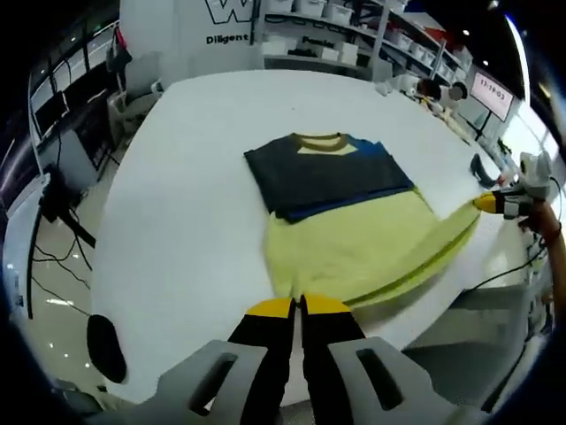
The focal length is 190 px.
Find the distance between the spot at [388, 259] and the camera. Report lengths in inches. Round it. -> 10
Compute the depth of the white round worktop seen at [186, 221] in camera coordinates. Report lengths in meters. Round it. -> 0.25
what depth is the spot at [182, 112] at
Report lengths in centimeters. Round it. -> 46
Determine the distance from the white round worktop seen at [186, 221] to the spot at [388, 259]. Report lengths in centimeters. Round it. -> 31
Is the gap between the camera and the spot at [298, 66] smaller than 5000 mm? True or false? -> True.
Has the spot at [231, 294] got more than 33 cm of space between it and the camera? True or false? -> False.
